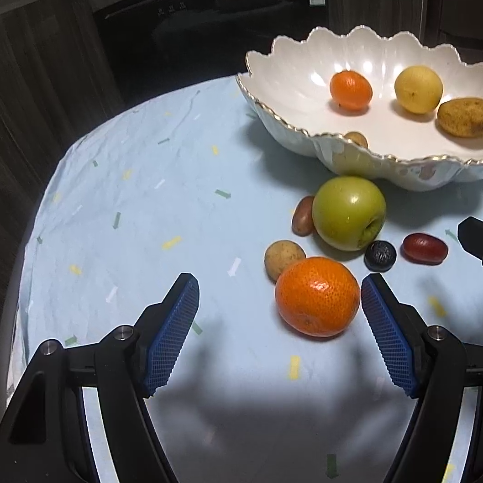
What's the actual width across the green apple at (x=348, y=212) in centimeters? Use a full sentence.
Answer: The real width of the green apple at (x=348, y=212) is roughly 4.8 centimetres.
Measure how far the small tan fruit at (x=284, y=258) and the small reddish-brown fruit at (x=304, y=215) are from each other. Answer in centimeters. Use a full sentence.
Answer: The estimated distance from the small reddish-brown fruit at (x=304, y=215) to the small tan fruit at (x=284, y=258) is 4.2 centimetres.
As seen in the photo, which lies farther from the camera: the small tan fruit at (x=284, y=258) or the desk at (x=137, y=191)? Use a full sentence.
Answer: Depth comparison of the small tan fruit at (x=284, y=258) and the desk at (x=137, y=191): the farther is the desk.
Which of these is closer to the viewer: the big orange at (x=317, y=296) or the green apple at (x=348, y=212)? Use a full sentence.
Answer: In the comparison between the big orange at (x=317, y=296) and the green apple at (x=348, y=212), the closer to the camera is the big orange.
